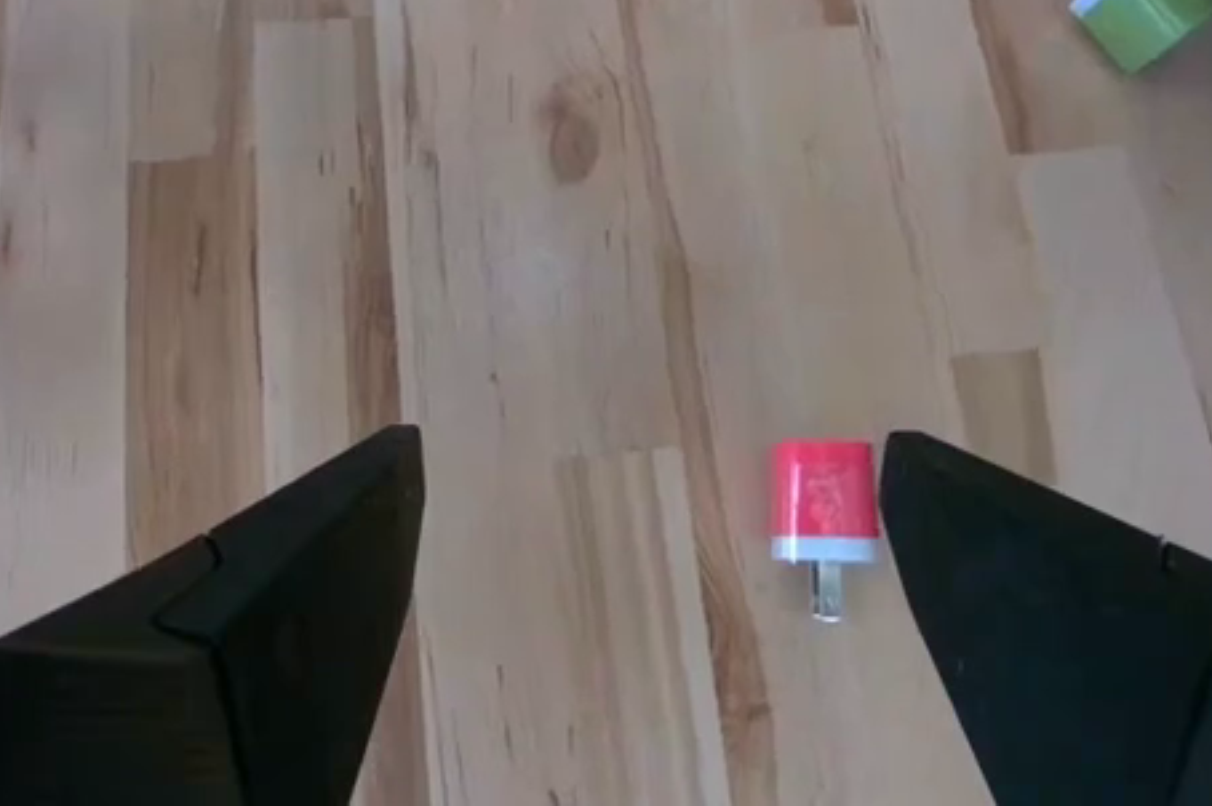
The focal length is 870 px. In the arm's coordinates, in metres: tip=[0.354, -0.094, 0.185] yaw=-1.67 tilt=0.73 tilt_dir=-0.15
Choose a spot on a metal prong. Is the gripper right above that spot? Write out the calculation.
Metal prong: pixel (826, 575)
Spot straight below the gripper: (585, 596)
Error right in the picture ≈ 0.072 m
Error up in the picture ≈ 0.005 m
Picture right, in the arm's axes = (cos(yaw), sin(yaw)) = (cos(-1.67), sin(-1.67)) = (-0.099, -0.995)
Picture up, in the arm's axes = (-sin(yaw), cos(yaw)) = (0.995, -0.099)
Move = error right × picture right + error up × picture up = 0.072 × (-0.099, -0.995) + 0.005 × (0.995, -0.099) = (-0.002, -0.072) m
Target = tip + move = (0.354, -0.094) + (-0.002, -0.072) = (0.352, -0.166) m
Distance to move = √((-0.002)² + (-0.072)²) = 0.072 m
Lined up (within 0.02 m)? 0.072 ≥ 0.02, so no
